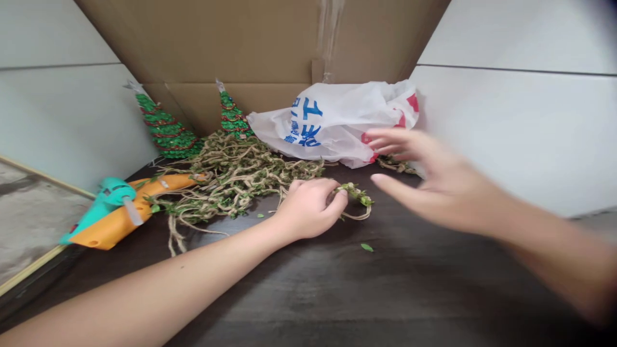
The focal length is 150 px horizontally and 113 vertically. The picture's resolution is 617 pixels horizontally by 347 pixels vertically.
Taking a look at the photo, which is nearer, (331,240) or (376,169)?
(331,240)

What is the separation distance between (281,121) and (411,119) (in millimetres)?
233

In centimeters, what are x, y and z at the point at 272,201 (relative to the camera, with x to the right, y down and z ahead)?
(-5.5, 6.5, 28.1)

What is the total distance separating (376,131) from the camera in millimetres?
154

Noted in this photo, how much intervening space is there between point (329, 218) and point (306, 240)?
6.6 cm

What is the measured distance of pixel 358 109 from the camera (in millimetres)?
219

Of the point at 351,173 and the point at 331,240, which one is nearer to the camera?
the point at 331,240

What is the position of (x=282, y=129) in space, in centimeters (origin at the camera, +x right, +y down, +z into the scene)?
(-3.8, -11.3, 28.9)

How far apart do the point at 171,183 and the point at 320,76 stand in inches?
16.53

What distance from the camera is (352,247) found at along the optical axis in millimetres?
211

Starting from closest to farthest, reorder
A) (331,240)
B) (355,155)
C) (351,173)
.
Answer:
(331,240), (355,155), (351,173)

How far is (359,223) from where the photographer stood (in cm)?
24.2

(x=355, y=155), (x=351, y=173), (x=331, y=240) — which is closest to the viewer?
(x=331, y=240)

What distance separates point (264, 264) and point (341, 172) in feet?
0.855

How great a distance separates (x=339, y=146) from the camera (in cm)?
31.6

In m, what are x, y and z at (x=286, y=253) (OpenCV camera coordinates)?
(-0.021, 0.139, 0.204)

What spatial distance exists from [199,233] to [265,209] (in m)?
0.104

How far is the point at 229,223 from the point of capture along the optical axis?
245mm

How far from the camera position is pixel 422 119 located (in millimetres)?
302

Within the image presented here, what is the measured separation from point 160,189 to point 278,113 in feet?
0.897

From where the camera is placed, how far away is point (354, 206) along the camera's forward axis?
269 millimetres

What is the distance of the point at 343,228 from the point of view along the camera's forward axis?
0.769ft
